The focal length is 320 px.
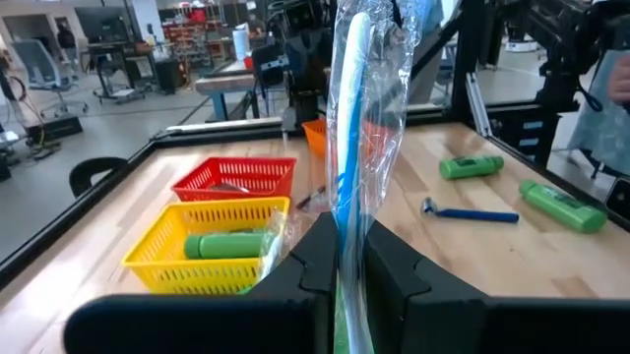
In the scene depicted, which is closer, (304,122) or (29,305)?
(29,305)

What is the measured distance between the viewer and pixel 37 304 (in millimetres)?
358

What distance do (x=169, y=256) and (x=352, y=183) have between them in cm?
35.6

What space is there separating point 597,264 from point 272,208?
0.366 metres

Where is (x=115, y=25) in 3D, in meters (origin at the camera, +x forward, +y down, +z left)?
(3.855, -1.898, 2.460)

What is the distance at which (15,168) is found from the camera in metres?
3.135

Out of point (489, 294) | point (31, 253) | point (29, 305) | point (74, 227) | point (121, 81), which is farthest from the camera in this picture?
point (121, 81)

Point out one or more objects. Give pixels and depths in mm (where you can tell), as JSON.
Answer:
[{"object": "green mini bottle", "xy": [221, 244], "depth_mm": 342}, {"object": "clear plastic stick", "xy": [349, 118]}]

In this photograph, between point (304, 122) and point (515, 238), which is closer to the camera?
point (515, 238)

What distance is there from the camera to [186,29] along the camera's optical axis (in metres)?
3.952

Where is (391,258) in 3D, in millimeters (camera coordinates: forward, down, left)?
(72, 18, -17)

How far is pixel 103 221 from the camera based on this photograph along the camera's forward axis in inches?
19.95

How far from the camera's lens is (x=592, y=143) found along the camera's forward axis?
235.9 cm

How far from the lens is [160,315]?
3.4 centimetres

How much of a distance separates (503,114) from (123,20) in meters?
4.545

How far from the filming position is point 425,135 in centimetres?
72.3

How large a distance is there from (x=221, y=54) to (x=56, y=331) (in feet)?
14.087

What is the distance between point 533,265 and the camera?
34.5 centimetres
